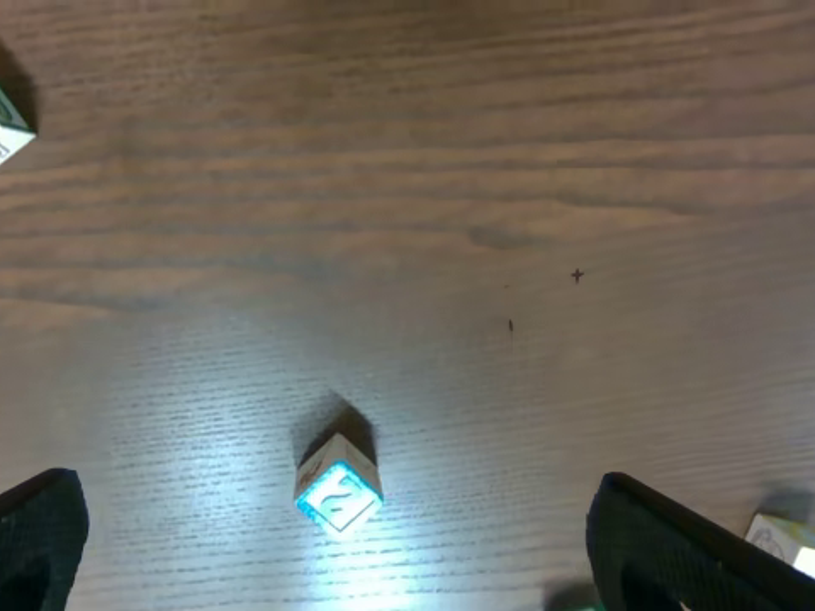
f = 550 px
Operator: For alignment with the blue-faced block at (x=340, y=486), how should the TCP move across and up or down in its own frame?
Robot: 0.4 centimetres right, 10.4 centimetres down
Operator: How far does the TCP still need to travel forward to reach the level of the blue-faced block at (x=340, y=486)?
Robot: 11.0 centimetres
